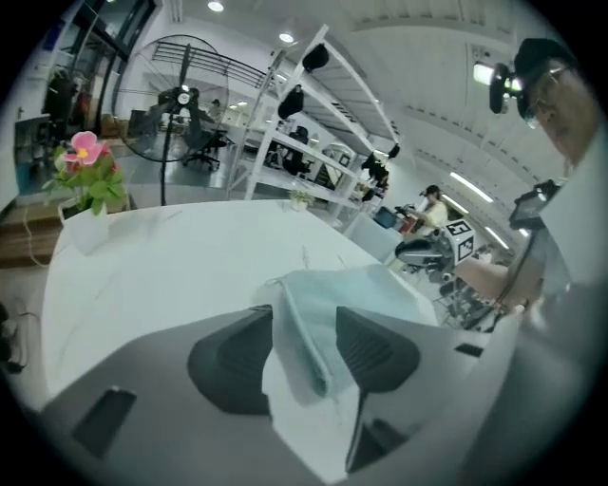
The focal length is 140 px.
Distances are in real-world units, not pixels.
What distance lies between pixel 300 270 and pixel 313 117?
194.3cm

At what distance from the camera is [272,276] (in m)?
0.236

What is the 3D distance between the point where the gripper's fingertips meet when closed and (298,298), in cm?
11.1

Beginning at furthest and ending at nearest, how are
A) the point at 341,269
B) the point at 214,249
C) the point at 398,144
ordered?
the point at 398,144, the point at 341,269, the point at 214,249

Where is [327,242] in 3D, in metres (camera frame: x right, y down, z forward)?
(0.073, 0.009, 0.429)

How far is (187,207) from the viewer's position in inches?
10.81

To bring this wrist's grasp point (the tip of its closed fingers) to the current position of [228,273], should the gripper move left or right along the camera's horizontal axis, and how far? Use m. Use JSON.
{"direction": "left", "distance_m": 0.122}

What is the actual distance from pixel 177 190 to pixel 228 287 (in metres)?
1.664

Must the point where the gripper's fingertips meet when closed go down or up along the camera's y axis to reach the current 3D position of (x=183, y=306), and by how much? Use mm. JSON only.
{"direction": "down", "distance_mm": 26}

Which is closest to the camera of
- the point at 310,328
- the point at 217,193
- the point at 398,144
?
the point at 310,328

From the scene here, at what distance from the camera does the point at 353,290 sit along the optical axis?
0.279 metres

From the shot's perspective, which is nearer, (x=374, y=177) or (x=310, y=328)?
(x=310, y=328)

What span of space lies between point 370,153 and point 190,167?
8.546 ft

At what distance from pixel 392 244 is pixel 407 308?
54.44 inches

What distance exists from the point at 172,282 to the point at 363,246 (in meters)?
1.773

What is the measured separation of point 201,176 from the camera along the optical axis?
1.565 metres

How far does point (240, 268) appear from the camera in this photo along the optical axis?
0.221 meters

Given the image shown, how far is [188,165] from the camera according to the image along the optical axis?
66.12 inches

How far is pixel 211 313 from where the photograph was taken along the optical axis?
14.3cm

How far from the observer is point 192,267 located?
0.178 metres

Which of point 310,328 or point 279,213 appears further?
point 279,213

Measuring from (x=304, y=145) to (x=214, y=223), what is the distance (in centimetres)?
114.1

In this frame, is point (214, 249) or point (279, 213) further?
point (279, 213)

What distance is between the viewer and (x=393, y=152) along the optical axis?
5.861ft

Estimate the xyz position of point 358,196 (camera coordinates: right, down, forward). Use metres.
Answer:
(1.188, -0.936, 2.894)

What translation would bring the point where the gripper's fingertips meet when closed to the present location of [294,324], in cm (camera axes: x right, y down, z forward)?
(-1.9, 6.4, 7.2)

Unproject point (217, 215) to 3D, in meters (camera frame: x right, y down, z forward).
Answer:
(-0.200, -0.055, 0.301)
